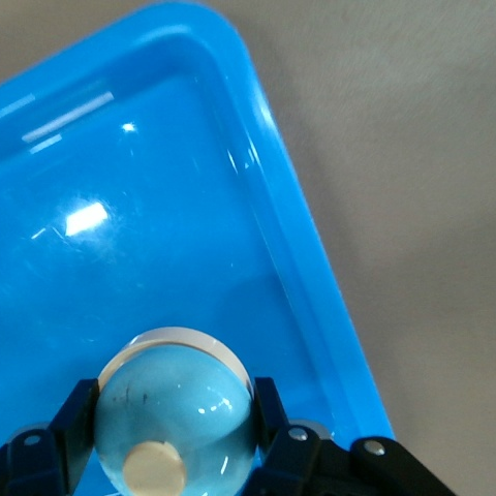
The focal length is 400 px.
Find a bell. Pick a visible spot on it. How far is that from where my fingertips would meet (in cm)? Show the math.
Where the fingertips would meet: at (175, 395), depth ≈ 16.4 cm
Bell: at (180, 388), depth ≈ 12.9 cm
Ahead = object depth - fingertip depth = 12.9 - 16.4 = -3.5 cm
Right of the fingertips ≈ 0.4 cm
Down from the fingertips ≈ -1.5 cm
Distance = sqrt(ahead^2 + right^2 + down^2) = sqrt((-3.5)^2 + 0.4^2 + (-1.5)^2) = 3.8 cm
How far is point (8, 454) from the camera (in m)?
0.106
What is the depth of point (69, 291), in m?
0.235
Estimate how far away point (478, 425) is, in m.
0.215
